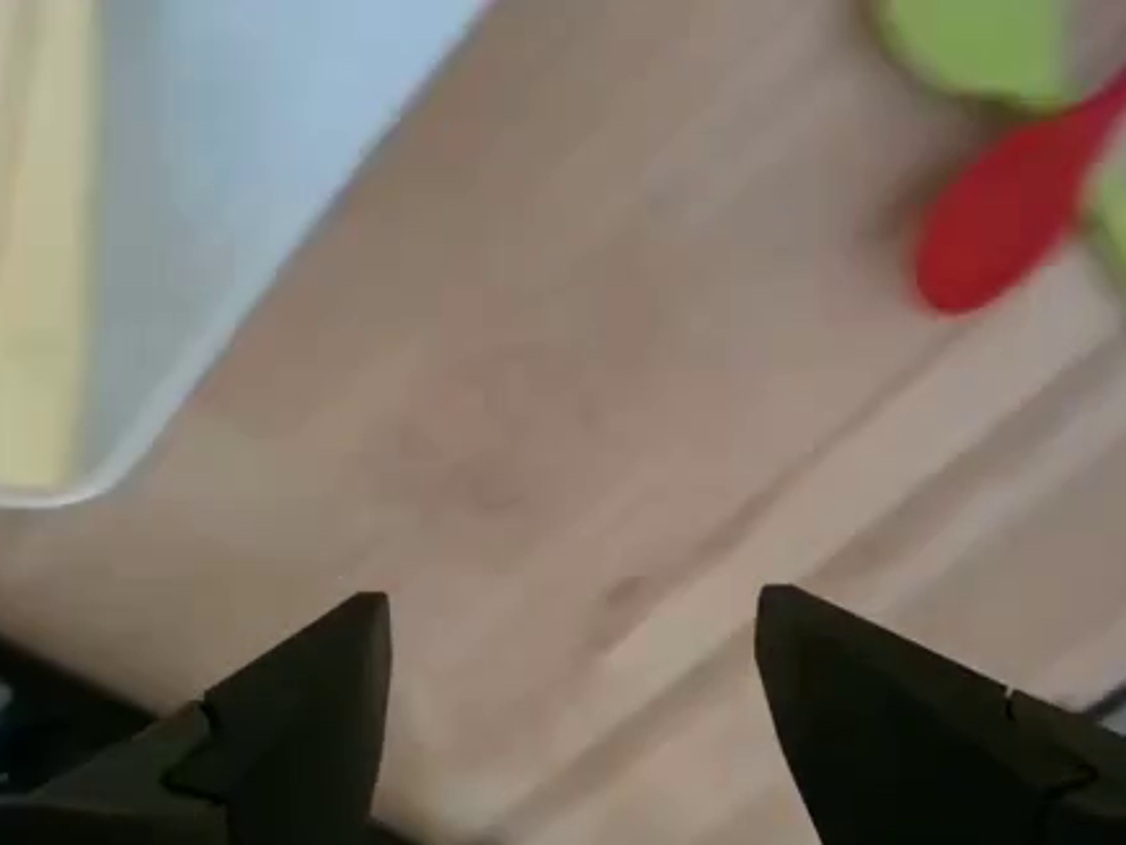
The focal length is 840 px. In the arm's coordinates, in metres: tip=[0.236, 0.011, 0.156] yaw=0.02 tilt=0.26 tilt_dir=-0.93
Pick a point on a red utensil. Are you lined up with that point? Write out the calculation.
Red utensil: pixel (1003, 215)
Going straight down, the gripper lands at: (439, 243)
Offset right in the image ≈ 0.163 m
Offset up in the image ≈ 0.009 m
Image right, in the arm's axes = (cos(yaw), sin(yaw)) = (cos(0.02), sin(0.02)) = (1.000, 0.020)
Image up, in the arm's axes = (-sin(yaw), cos(yaw)) = (-0.020, 1.000)
Move = offset right × image right + offset up × image up = 0.163 × (1.000, 0.020) + 0.009 × (-0.020, 1.000) = (0.163, 0.012) m
New position = tip + move = (0.236, 0.011) + (0.163, 0.012) = (0.399, 0.023) m
Distance to move = √(0.163² + 0.012²) = 0.163 m
Lined up (within 0.02 m)? 0.163 ≥ 0.02, so no
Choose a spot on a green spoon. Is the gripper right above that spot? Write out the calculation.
Green spoon: pixel (980, 45)
Going straight down, the gripper lands at: (439, 243)
Offset right in the image ≈ 0.153 m
Offset up in the image ≈ 0.052 m
Image right, in the arm's axes = (cos(yaw), sin(yaw)) = (cos(0.02), sin(0.02)) = (1.000, 0.020)
Image up, in the arm's axes = (-sin(yaw), cos(yaw)) = (-0.020, 1.000)
Move = offset right × image right + offset up × image up = 0.153 × (1.000, 0.020) + 0.052 × (-0.020, 1.000) = (0.152, 0.055) m
New position = tip + move = (0.236, 0.011) + (0.152, 0.055) = (0.388, 0.066) m
Distance to move = √(0.152² + 0.055²) = 0.162 m
Lined up (within 0.02 m)? 0.162 ≥ 0.02, so no
